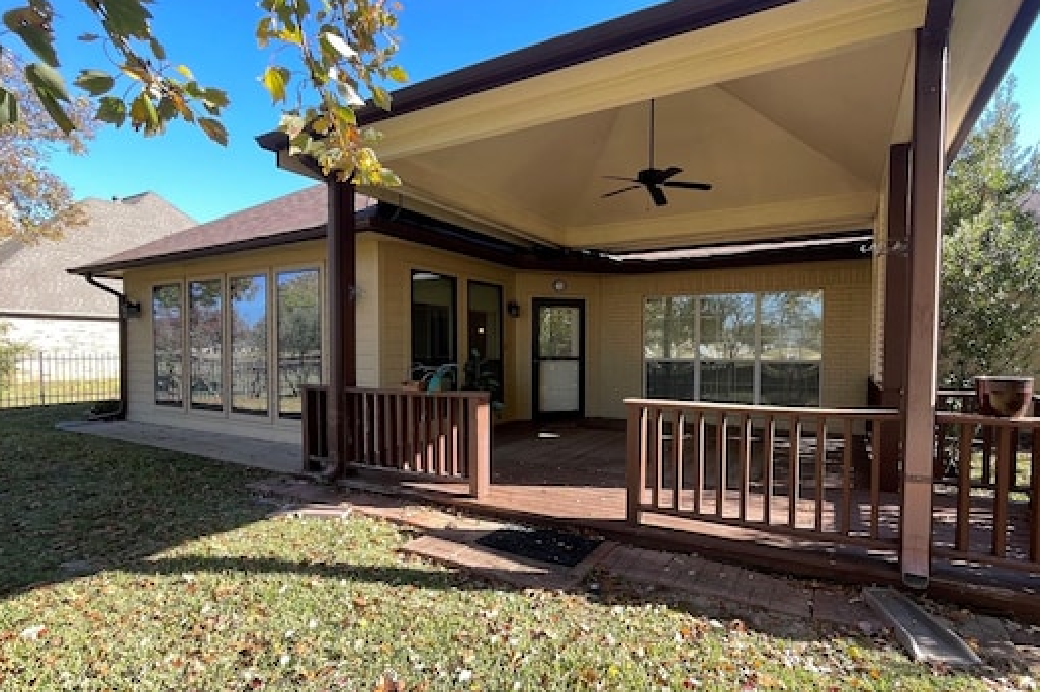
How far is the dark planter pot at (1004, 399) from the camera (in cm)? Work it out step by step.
Edges: (976, 395), (1033, 395)
True size ≈ 32.0 cm
Size in the image = 1033 − 976 = 57 px
Focal length ≈ 540 px
Depth = focal length × true size ÷ size in the image = 540 × 32.0 ÷ 57 = 303.2 cm
